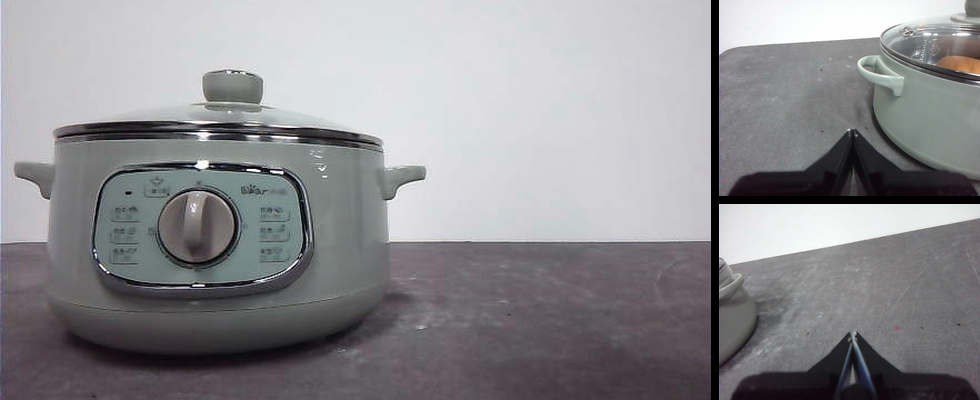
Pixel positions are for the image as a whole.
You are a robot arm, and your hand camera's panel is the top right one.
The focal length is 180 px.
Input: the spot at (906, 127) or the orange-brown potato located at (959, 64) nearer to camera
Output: The spot at (906, 127) sits closer.
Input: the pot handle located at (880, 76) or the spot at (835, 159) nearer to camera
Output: The spot at (835, 159) sits closer.
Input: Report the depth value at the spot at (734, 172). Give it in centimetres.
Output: It's roughly 24.7 cm from the lens.
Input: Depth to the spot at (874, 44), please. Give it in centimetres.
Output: The camera is 69.2 cm from the spot at (874, 44).
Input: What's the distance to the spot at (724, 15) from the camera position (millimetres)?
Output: Around 649 mm.
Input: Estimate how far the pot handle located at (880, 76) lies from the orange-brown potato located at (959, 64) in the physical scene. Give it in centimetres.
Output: 14.5 cm
